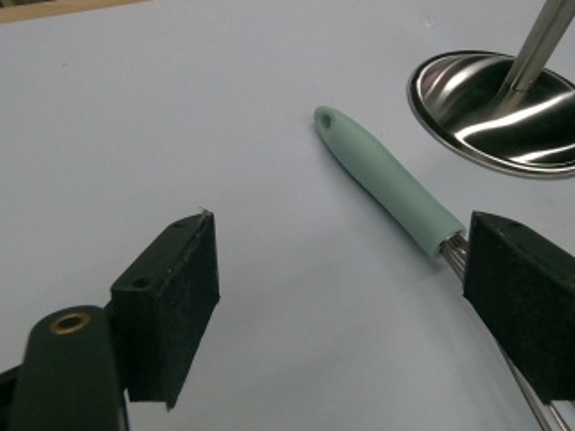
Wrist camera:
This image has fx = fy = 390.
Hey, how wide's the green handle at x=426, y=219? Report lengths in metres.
0.023 metres
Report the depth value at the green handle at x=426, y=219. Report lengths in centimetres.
19.4 centimetres
